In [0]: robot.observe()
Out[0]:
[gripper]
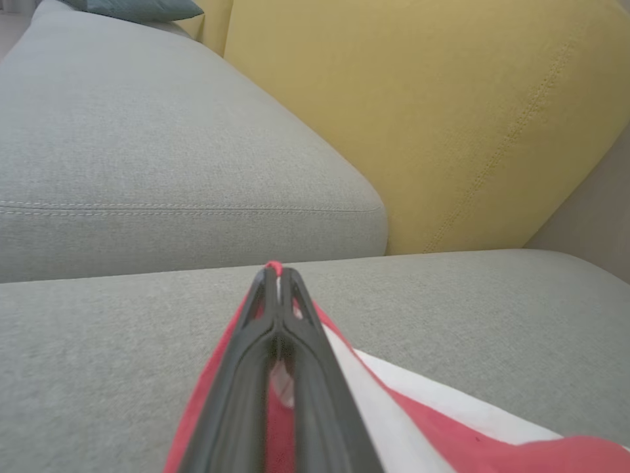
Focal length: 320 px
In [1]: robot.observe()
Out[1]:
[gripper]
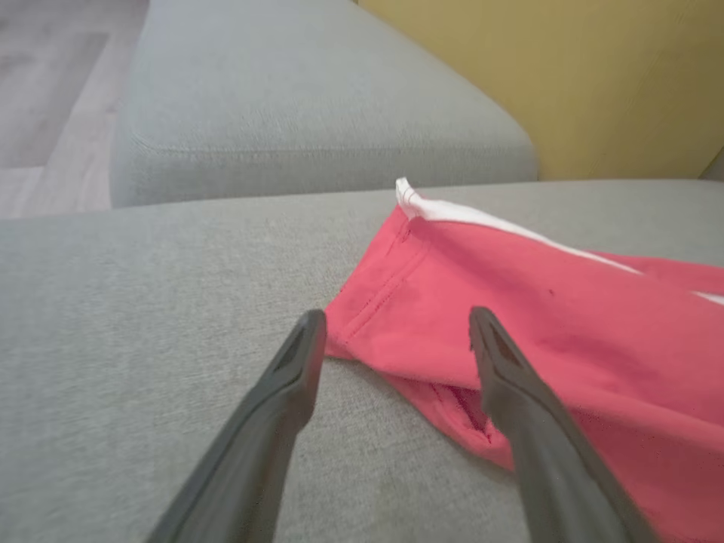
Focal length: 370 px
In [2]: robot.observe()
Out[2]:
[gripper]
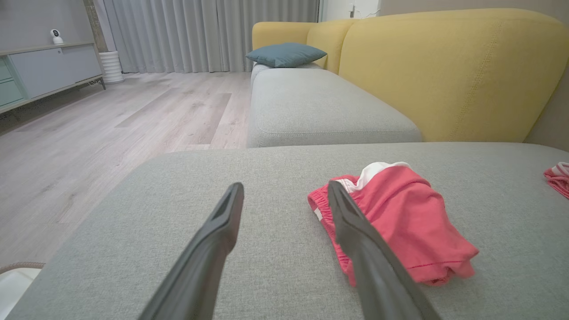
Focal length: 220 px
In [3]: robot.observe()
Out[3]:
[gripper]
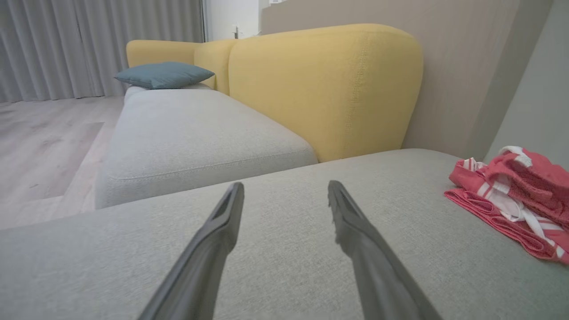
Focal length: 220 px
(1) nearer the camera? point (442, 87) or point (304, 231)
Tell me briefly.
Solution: Point (304, 231).
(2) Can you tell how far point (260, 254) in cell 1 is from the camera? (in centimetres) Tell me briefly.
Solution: About 21.8 cm.
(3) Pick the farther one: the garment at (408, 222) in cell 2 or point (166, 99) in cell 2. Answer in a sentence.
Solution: Point (166, 99) in cell 2 lies farther out.
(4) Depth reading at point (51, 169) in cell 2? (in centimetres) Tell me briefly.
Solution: Roughly 104.3 cm.
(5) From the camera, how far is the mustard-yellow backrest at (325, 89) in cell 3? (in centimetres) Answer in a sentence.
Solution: It's roughly 64.4 cm from the lens.
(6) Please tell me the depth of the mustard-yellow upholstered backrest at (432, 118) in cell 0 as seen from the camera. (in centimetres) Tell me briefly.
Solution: Roughly 50.5 cm from the viewpoint.
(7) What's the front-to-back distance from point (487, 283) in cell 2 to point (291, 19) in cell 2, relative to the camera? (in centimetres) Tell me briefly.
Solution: 295.7 cm.
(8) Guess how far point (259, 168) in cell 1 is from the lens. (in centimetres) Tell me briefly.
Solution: Roughly 40.1 cm.
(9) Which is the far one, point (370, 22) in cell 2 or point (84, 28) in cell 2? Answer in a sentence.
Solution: I think point (84, 28) in cell 2.
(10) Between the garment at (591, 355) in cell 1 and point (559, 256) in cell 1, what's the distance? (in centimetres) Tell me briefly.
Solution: Roughly 4.9 cm.
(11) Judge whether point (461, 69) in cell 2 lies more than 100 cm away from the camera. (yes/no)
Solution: No
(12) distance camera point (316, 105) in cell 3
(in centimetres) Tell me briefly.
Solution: About 68.5 cm from the camera.
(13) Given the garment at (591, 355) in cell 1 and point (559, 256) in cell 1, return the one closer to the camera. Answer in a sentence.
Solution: The garment at (591, 355) in cell 1 is nearer.
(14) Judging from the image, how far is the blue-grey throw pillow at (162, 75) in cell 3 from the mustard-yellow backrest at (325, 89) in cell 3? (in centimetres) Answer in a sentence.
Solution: I'd say 117.8 cm.
